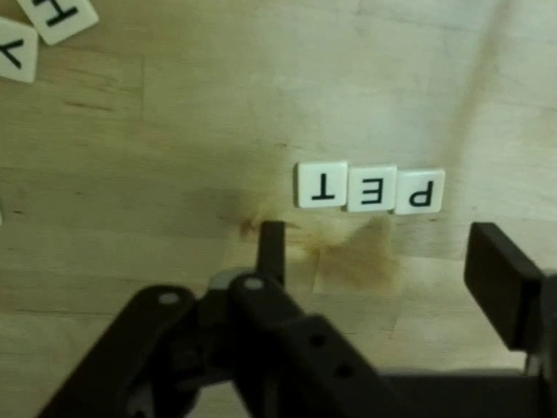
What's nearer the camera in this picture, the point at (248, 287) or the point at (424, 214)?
the point at (248, 287)
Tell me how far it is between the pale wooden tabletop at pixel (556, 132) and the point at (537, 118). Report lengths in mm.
11 millimeters
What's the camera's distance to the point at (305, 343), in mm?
95 millimeters
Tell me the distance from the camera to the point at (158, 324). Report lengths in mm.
107 millimeters
